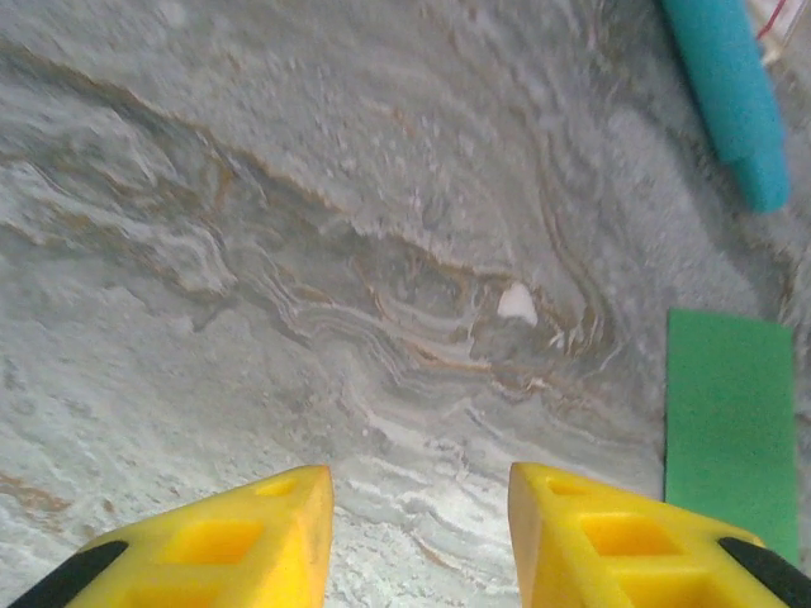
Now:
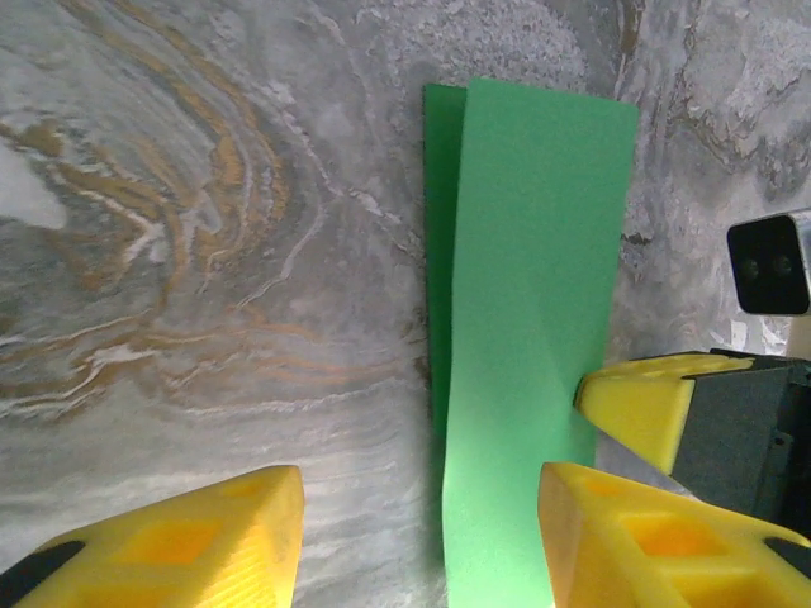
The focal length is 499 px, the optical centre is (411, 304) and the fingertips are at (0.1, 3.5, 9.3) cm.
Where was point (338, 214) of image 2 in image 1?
[627, 348]
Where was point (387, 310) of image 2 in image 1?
[642, 404]
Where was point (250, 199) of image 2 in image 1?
[594, 330]
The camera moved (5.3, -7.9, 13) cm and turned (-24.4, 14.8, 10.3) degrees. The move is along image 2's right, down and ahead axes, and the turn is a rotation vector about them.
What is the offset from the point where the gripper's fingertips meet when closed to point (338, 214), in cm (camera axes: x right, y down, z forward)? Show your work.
Same point in image 1: (627, 348)
Lens distortion: small
Corrected for the turn = (627, 348) rotated by (24.4, -14.8, -10.3) degrees = (480, 105)
Shift in x = 480 - 338 = 142 px
Pixels from centre = 480 - 411 = 69 px
Depth = (focal length × move right - pixels from centre × move ahead) / shift = (499 × 5.3 - 69 × 13) / 142 = (2644.7 - 897) / 142 = 1747.7 / 142 = 12.3 cm
Right of the camera = (x - centre x) × depth / focal length = (338 - 411) × 12.3 / 499 = -1.8 cm
Down from the camera = (y - centre y) × depth / focal length = (214 - 304) × 12.3 / 499 = -2.2 cm
From the fingertips = (right, down, depth) - fingertips = (-1.8, -2.2, 12.3) - (0.1, 3.5, 9.3) = (-1.9, -5.7, 3.0) cm
Would the fingertips close on that exact spot? no
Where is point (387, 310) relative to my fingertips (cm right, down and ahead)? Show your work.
Same point in image 1: (642, 404)
Lens distortion: small
Corrected for the turn = (642, 404) rotated by (24.4, -14.8, -10.3) degrees = (496, 159)
Shift in y = 159 - 310 = -151 px
Pixels from centre = 159 - 304 = -145 px
Depth = (focal length × move down - pixels from centre × move ahead) / shift = (499 × (-7.9) - (-145) × 13) / (-151) = (-3942.1 - (-1885)) / (-151) = -2057.1 / (-151) = 13.6 cm
Right of the camera = (x - centre x) × depth / focal length = (387 - 411) × 13.6 / 499 = -0.7 cm
Down from the camera = (y - centre y) × depth / focal length = (310 - 304) × 13.6 / 499 = 0.2 cm
From the fingertips = (right, down, depth) - fingertips = (-0.7, 0.2, 13.6) - (0.1, 3.5, 9.3) = (-0.8, -3.3, 4.3) cm
Would the fingertips close on that exact spot? no
